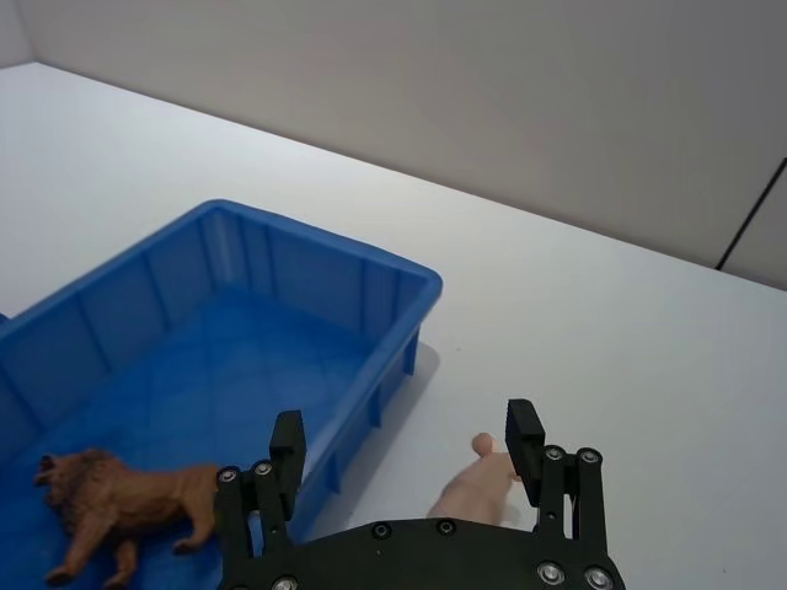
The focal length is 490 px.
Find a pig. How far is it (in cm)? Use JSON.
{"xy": [474, 491], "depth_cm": 21.3}
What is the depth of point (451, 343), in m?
0.344
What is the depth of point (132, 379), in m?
0.290
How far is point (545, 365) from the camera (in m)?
0.336
